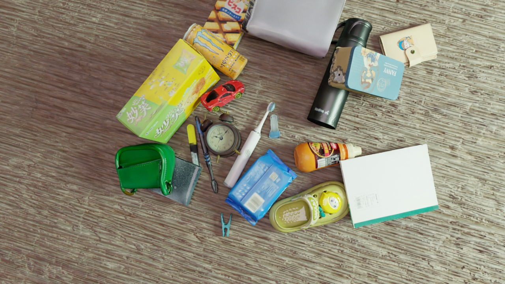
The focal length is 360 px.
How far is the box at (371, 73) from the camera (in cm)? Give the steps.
Opposite edges: (331, 63), (401, 79)
True size parallel to the image plane: about 15.3 cm
Size in the image = sqrt((401 - 331)^2 + (79 - 63)^2) = 72 px
Depth = focal length * true size / size in the image = 360 * 15.3 / 72 = 76.5 cm
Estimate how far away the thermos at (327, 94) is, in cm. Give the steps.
Opposite edges: (357, 17), (322, 126)
True size parallel to the image plane: about 25.8 cm
Size in the image = sqrt((357 - 322)^2 + (126 - 17)^2) = 114 px
Depth = focal length * true size / size in the image = 360 * 25.8 / 114 = 81.5 cm
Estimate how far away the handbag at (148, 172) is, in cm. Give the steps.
Opposite edges: (115, 167), (174, 167)
True size parallel to the image plane: about 13.5 cm
Size in the image = 174 - 115 = 59 px
Depth = focal length * true size / size in the image = 360 * 13.5 / 59 = 82.4 cm
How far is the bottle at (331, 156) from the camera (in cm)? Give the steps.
Opposite edges: (293, 153), (361, 153)
True size parallel to the image plane: about 15.2 cm
Size in the image = 361 - 293 = 68 px
Depth = focal length * true size / size in the image = 360 * 15.2 / 68 = 80.5 cm
